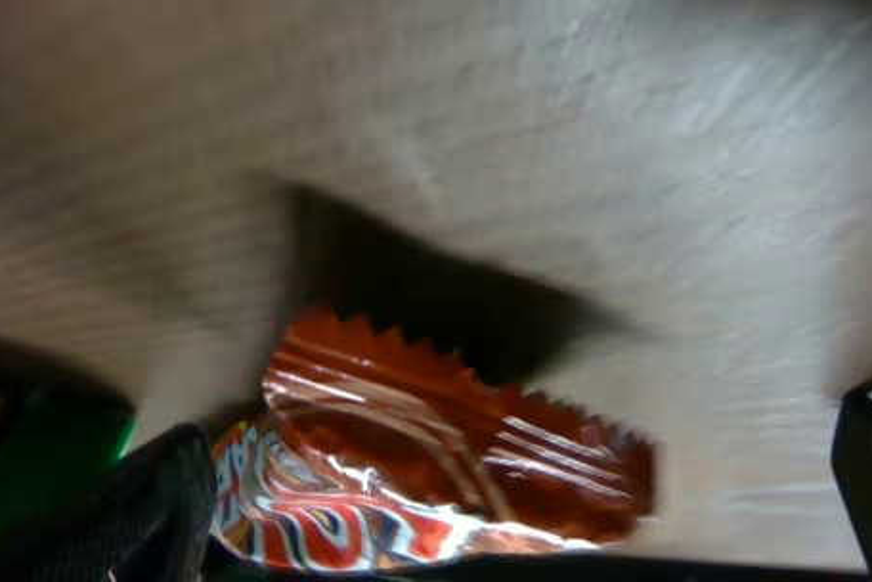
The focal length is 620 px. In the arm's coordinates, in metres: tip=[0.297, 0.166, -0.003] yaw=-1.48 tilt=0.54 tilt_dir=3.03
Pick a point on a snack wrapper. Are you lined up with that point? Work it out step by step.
Snack wrapper: pixel (406, 466)
Where the gripper would land: (507, 462)
Gap right in the picture ≈ -0.013 m
Gap up in the picture ≈ 0.012 m
Picture right, in the arm's axes = (cos(yaw), sin(yaw)) = (cos(-1.48), sin(-1.48)) = (0.091, -0.996)
Picture up, in the arm's axes = (-sin(yaw), cos(yaw)) = (0.996, 0.091)
Move = gap right · picture right + gap up · picture up = -0.013 · (0.091, -0.996) + 0.012 · (0.996, 0.091) = (0.011, 0.014) m
Target = tip + move = (0.297, 0.166) + (0.011, 0.014) = (0.308, 0.180) m
Length of the move = √(0.011² + 0.014²) = 0.018 m
Lined up (within 0.02 m)? 0.018 < 0.02, so yes
